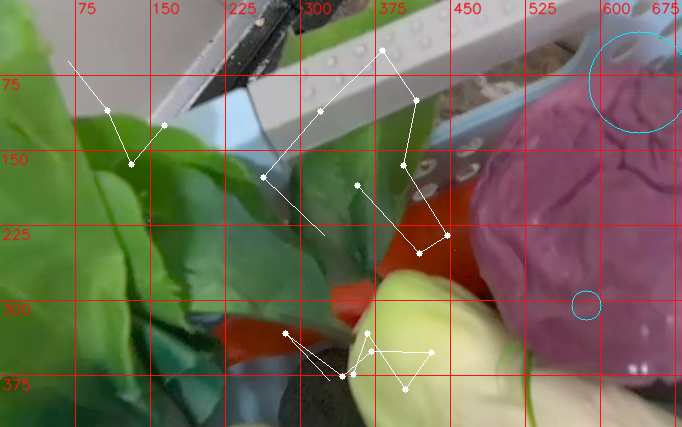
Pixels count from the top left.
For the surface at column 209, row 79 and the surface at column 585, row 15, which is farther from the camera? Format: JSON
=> {"answer": "surface at column 209, row 79"}
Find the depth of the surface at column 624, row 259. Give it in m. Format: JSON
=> {"answer_m": 0.081}
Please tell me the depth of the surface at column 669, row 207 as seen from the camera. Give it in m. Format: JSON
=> {"answer_m": 0.079}
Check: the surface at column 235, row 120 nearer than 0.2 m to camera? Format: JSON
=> {"answer": true}
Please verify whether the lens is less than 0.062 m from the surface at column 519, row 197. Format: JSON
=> {"answer": false}
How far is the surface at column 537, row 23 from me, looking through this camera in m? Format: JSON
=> {"answer_m": 0.110}
